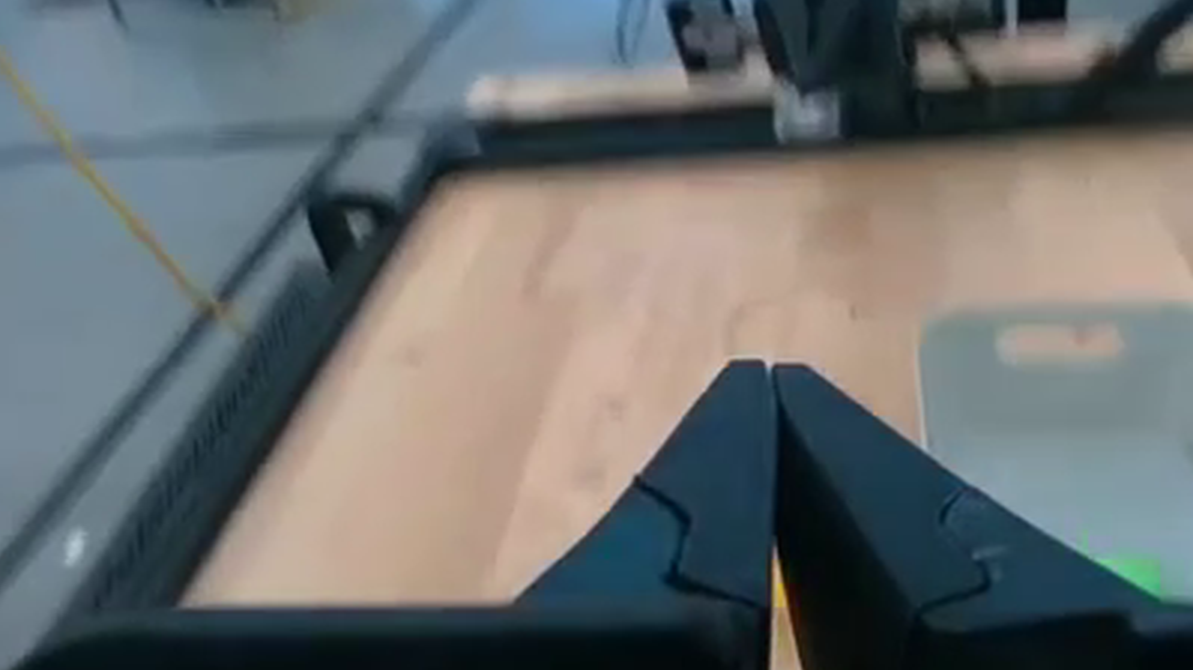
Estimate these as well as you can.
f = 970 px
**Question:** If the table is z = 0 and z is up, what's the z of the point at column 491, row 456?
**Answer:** It's 0.0 inches up.

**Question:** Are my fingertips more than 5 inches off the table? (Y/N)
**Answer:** Y

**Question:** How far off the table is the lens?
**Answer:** The camera is at 15.7 inches.

